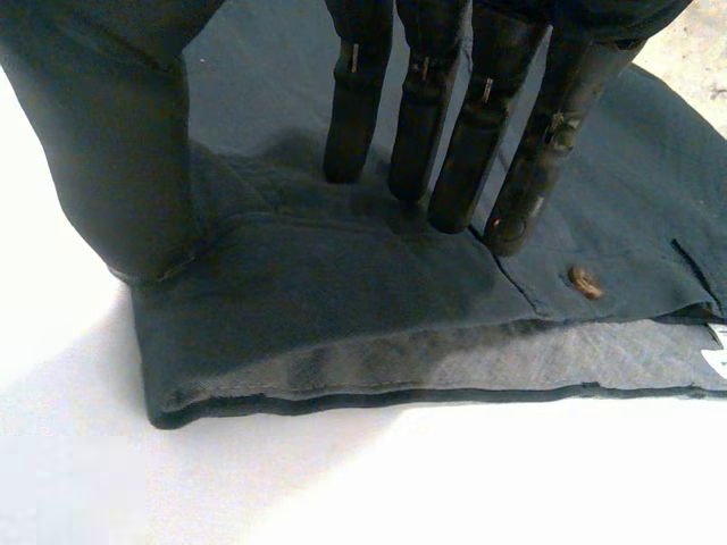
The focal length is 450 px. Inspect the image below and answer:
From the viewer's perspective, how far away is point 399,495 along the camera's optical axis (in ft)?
0.40

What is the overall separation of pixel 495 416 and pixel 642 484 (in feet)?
0.21

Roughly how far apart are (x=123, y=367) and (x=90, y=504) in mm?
31

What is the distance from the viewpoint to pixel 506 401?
0.15m

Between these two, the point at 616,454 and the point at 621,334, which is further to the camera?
the point at 621,334

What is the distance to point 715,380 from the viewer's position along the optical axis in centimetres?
21.0

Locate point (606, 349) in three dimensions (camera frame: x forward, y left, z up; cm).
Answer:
(19.1, -10.6, -3.5)

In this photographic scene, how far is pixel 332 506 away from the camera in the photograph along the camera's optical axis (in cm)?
11.3

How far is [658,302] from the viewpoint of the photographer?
0.721 feet

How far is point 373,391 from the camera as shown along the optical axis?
0.427 ft

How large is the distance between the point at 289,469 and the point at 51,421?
0.06 metres

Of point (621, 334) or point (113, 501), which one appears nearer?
point (113, 501)

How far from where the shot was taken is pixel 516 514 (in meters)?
0.13

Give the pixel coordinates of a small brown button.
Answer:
(585, 281)

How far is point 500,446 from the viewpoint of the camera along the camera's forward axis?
5.65 inches

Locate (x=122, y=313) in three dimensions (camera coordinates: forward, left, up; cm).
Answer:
(11.8, 6.3, -1.2)

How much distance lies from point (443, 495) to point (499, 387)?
44mm

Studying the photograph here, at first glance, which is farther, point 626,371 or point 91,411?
point 626,371
